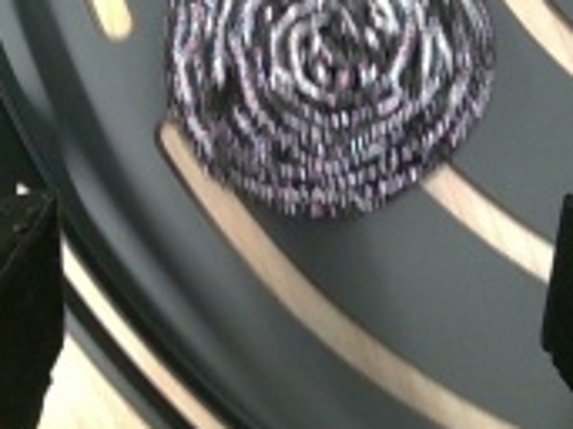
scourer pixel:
(330,38)
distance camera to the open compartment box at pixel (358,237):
Not in the image.
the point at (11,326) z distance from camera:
3 inches.
